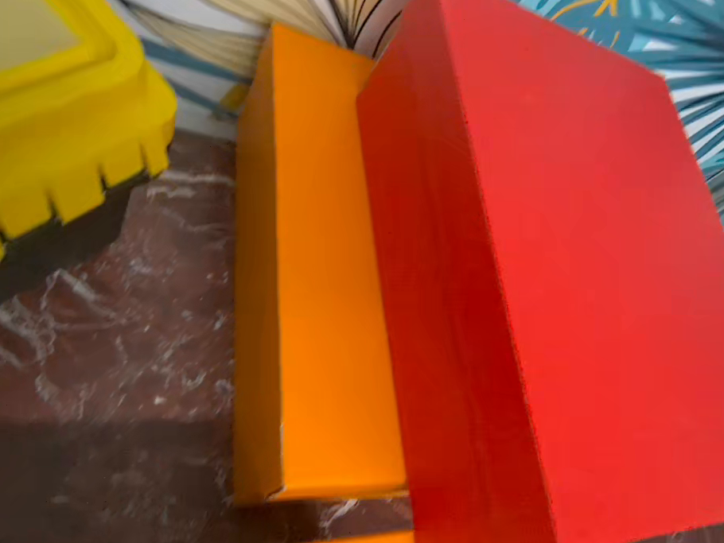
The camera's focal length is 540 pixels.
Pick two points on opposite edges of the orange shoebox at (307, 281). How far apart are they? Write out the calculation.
Real size ≈ 33.6 cm
Edge pixels: (294, 31), (320, 497)
Size in the image = √((320 - 294)² + (497 - 31)²) = 467 px
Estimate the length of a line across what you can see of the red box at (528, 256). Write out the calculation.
Real size ≈ 26.2 cm
Edge pixels: (381, 278), (722, 229)
Size in the image = √((722 - 381)² + (278 - 229)²) = 345 px
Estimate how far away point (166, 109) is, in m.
0.300
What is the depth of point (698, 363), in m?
0.329
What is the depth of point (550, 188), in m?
0.320
